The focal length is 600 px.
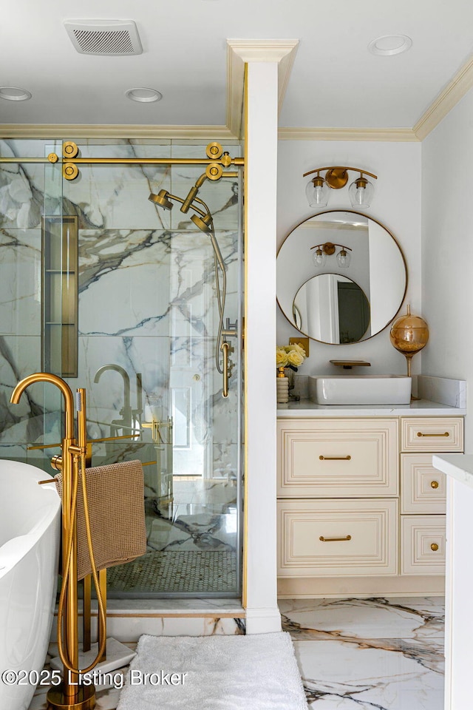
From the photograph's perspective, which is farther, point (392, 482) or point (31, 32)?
point (392, 482)

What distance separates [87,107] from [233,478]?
201 cm

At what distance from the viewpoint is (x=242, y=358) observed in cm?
260

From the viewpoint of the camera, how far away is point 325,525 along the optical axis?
2.80m

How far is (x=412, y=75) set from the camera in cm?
273

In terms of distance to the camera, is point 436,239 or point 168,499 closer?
point 168,499

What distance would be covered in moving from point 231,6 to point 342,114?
3.76 feet

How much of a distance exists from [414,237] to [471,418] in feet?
4.00

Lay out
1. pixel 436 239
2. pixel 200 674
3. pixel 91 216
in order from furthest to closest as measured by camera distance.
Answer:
pixel 436 239, pixel 91 216, pixel 200 674

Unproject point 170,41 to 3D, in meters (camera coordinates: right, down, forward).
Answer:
(-0.27, -1.27, 2.43)

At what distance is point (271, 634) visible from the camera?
2465 millimetres

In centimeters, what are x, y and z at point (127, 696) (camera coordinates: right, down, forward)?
(-37, 116, 203)

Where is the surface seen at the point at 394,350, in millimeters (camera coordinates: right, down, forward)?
(923, -24, 3494)

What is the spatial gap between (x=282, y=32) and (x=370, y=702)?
2.49m

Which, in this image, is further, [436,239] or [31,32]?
[436,239]

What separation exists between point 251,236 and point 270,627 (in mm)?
1637

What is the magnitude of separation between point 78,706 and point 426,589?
1.73 metres

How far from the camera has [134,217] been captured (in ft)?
8.39

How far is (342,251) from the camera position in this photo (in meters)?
3.45

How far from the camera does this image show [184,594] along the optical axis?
8.51 ft

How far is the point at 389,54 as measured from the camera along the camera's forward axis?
99.5 inches

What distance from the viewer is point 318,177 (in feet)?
10.9

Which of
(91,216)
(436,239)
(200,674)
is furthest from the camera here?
(436,239)
